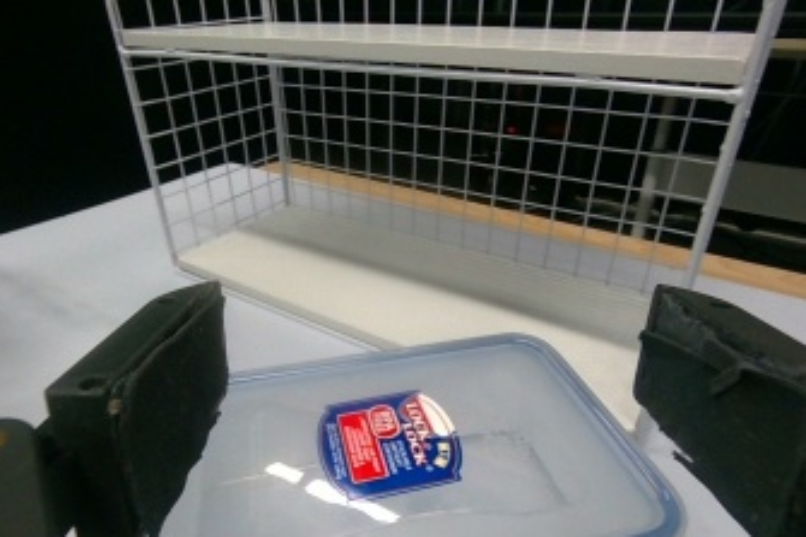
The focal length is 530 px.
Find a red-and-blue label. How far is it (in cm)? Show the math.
Position in the image: (388, 439)
Edges: (320, 456), (455, 432)
Span in the image = sqrt((455 - 320)**2 + (456 - 432)**2) = 137 px
Real span ~ 5.5 cm
Distance from the camera = focal length * real span / span in the image = 530 * 5.5 / 137 = 21.3 cm
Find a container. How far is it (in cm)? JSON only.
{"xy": [434, 461], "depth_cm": 20.0}
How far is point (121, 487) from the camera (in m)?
0.07
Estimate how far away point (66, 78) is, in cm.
70.8
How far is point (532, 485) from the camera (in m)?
0.19
